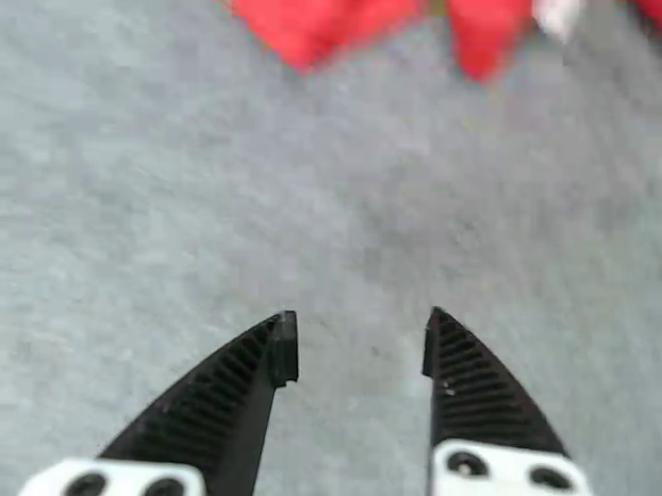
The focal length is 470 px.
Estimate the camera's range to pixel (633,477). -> Maybe 21.8 centimetres.
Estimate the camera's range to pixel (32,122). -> Maybe 14.5 centimetres.
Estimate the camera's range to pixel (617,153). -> Maybe 15.2 centimetres.
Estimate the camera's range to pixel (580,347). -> Maybe 18.5 centimetres.
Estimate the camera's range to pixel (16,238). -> Maybe 16.2 centimetres.
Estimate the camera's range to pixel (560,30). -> Maybe 13.6 centimetres.
